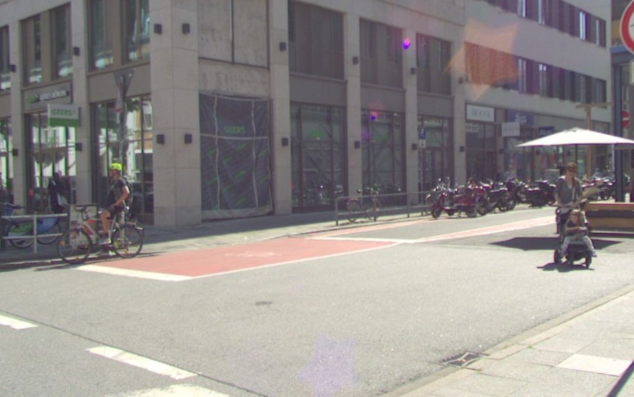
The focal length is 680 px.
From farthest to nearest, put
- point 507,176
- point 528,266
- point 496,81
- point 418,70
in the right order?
point 496,81 > point 507,176 > point 418,70 > point 528,266

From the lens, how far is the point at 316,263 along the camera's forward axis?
12423 mm

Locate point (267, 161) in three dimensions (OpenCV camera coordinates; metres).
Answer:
(-1.75, -1.25, 23.76)

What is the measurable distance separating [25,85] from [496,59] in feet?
79.5

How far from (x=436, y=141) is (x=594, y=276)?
22.6 metres

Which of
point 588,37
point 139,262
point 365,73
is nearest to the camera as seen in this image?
point 139,262

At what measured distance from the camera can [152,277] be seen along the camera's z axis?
11317mm

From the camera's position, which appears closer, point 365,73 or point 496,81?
point 365,73

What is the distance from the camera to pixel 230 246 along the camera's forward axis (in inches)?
661

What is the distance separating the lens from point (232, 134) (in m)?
22.7

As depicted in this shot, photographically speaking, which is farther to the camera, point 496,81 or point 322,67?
point 496,81

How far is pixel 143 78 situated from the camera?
71.1 feet

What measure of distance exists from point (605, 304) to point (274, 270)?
5.72 m

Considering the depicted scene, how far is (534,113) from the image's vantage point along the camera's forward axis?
136ft

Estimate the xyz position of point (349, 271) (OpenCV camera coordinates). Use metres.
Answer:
(0.55, 1.16, 11.19)

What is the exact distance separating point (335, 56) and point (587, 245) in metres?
16.9

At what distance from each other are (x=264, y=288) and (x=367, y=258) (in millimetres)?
3516

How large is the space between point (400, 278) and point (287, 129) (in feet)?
47.8

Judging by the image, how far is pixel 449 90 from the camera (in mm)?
33041

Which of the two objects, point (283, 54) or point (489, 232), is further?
point (283, 54)

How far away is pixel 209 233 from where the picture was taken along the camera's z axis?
19.0m

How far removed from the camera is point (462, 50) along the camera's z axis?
33.6 metres

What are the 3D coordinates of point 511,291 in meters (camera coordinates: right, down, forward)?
(2.58, 1.20, 8.97)
